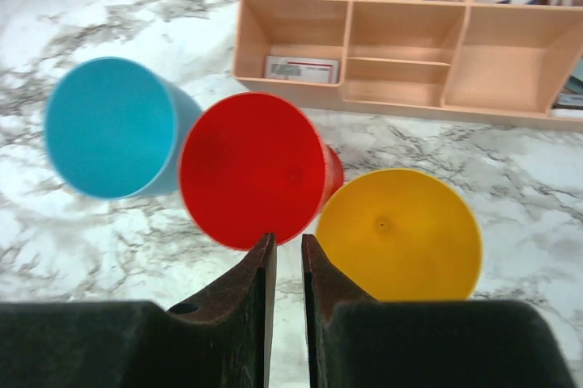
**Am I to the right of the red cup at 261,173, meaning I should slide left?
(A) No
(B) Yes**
(B) Yes

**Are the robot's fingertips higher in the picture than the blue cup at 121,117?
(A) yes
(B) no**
(B) no

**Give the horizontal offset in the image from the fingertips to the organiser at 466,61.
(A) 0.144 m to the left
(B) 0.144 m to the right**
(B) 0.144 m to the right

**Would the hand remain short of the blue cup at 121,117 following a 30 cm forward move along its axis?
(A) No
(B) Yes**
(A) No

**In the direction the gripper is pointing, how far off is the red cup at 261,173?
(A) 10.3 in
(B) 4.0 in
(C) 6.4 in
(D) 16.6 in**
(B) 4.0 in

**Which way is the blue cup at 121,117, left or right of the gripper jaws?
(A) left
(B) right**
(A) left

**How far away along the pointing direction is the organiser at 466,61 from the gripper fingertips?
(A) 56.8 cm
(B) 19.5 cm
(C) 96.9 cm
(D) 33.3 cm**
(B) 19.5 cm

